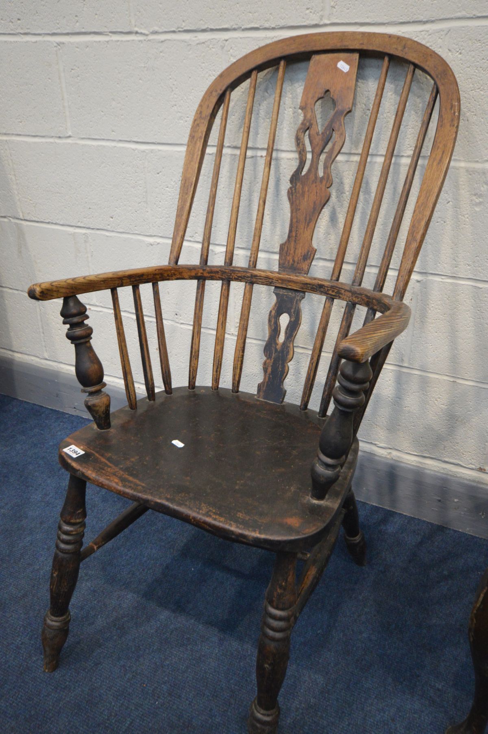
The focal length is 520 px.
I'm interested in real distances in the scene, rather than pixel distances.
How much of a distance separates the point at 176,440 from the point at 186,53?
93 centimetres

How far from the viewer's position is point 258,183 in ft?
4.28

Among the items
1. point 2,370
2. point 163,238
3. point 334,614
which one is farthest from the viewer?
point 2,370

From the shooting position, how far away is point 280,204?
4.24 ft

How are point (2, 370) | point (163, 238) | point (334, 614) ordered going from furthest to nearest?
point (2, 370) > point (163, 238) > point (334, 614)

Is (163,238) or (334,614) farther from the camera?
(163,238)

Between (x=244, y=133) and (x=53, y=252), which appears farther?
(x=53, y=252)

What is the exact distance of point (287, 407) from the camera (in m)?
1.17

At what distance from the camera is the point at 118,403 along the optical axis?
1786 mm

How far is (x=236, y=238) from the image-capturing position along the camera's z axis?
1.38m

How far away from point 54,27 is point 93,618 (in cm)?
148

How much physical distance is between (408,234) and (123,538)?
3.34 ft

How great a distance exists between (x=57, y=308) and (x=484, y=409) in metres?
1.36

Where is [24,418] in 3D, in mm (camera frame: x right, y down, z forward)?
(-788, 186, 1879)

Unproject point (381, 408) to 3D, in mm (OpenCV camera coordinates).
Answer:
(370, 113, 1408)

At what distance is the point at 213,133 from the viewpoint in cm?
129

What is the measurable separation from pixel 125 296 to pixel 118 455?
0.78m

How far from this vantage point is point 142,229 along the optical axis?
4.90 ft

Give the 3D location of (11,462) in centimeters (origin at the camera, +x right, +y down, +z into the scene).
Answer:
(-73, 30, 164)

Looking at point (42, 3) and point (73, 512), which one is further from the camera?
point (42, 3)

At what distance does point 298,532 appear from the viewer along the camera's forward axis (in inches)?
30.5

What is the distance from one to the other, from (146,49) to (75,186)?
44 centimetres

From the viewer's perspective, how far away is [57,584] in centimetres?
100
